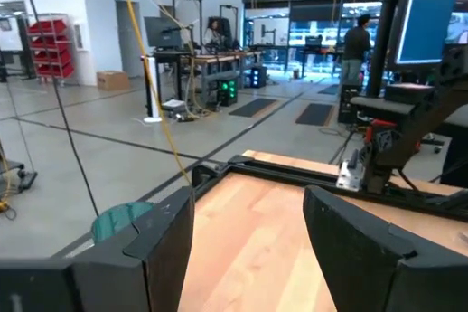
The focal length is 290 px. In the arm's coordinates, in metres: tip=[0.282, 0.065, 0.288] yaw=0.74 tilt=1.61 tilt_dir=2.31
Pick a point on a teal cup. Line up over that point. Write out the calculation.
Teal cup: at (117, 219)
Going straight down, the gripper lands: below the picture
Gap right in the picture ≈ -0.138 m
Gap up in the picture ≈ 0.224 m
Picture right, in the arm's axes = (cos(yaw), sin(yaw)) = (cos(0.74), sin(0.74)) = (0.738, 0.674)
Picture up, in the arm's axes = (-sin(yaw), cos(yaw)) = (-0.674, 0.738)
Move = gap right · picture right + gap up · picture up = -0.138 · (0.738, 0.674) + 0.224 · (-0.674, 0.738) = (-0.253, 0.072) m
Goal = tip + move = (0.282, 0.065) + (-0.253, 0.072) = (0.029, 0.137) m
Distance to move = √((-0.253)² + 0.072²) = 0.263 m
Already lined up (within 0.02 m)? 0.263 ≥ 0.02, so no
